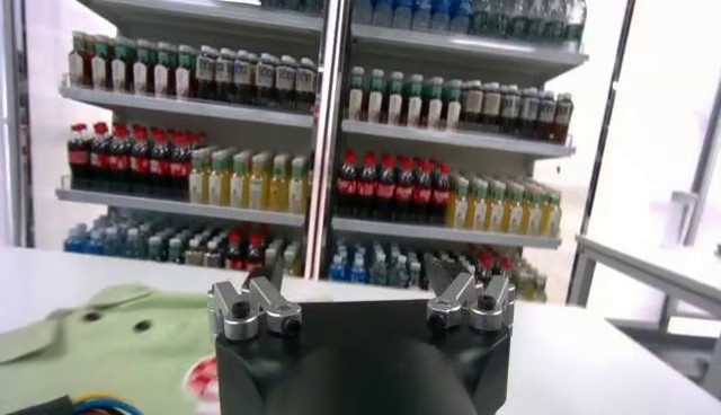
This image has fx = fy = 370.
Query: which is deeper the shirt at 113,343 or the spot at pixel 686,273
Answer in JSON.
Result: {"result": "spot at pixel 686,273"}
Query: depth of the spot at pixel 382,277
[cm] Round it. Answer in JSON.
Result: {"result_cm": 141}
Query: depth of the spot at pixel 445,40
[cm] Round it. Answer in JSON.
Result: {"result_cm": 135}
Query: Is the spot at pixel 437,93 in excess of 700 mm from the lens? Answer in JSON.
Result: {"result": true}
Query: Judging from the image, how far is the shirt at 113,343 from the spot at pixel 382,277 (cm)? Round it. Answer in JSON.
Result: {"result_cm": 111}
